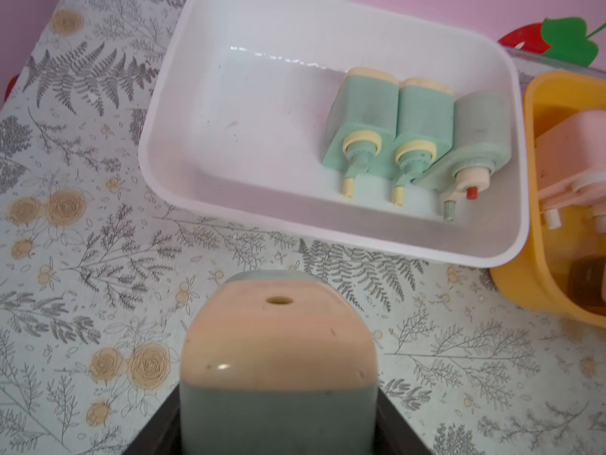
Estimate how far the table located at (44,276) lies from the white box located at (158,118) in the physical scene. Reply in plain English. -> approx 19.2 centimeters
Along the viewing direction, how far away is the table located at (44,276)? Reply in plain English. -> The camera is 23.4 centimeters from the table located at (44,276).
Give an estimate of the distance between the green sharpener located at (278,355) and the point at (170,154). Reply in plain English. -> Around 25.0 centimeters.
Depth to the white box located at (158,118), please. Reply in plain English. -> Close to 22.6 centimeters.
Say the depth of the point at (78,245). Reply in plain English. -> About 24.7 centimeters.
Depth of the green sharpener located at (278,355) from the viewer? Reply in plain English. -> Roughly 6.1 centimeters.
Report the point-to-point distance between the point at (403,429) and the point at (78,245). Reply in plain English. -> 31.9 centimeters
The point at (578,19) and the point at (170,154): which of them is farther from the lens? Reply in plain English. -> The point at (578,19) is more distant.
